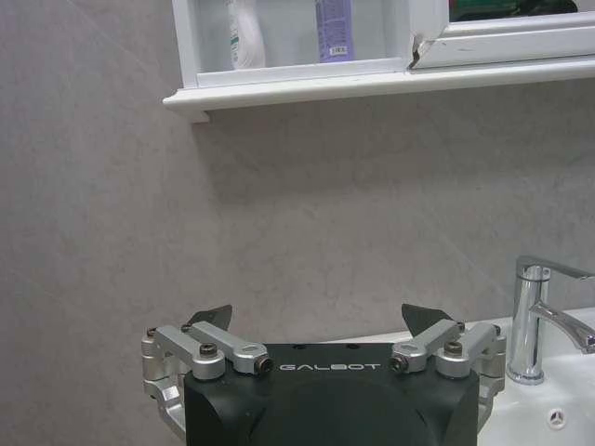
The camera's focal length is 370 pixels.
depth from camera for the surface at column 544, row 48
In inches, please. Round it.
Depth: 18 in.

depth from camera for the surface at column 57, row 294
In inches, please. Round it.
Depth: 23 in.

depth from camera for the surface at column 525, row 75
In inches, please. Round it.
Depth: 18 in.

depth from camera for the surface at column 148, row 76
In inches, please. Round it.
Depth: 21 in.

depth from camera for the surface at column 558, row 360
In inches, please. Round it.
Depth: 24 in.

depth from camera for the surface at column 454, row 228
In inches, please. Round it.
Depth: 23 in.

